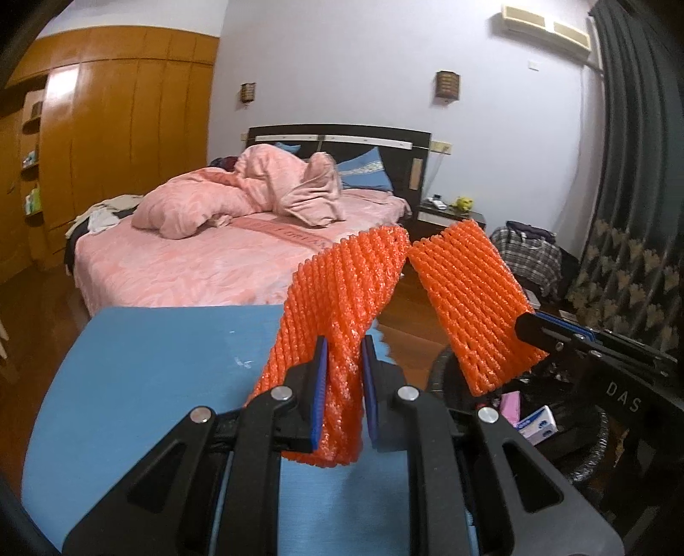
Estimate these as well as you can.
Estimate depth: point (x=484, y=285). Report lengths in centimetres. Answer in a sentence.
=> Along the camera's viewing axis, point (x=484, y=285) is 16.8 centimetres out.
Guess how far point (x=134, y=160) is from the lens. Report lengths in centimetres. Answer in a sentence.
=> The distance from the camera to point (x=134, y=160) comes out to 200.7 centimetres.
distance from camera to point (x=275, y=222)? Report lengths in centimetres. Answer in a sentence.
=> The estimated depth of point (x=275, y=222) from the camera is 111.5 centimetres.
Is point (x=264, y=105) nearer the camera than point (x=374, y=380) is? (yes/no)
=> no
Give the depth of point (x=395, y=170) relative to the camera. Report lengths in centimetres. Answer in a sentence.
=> The distance between the lens and point (x=395, y=170) is 199.6 centimetres.
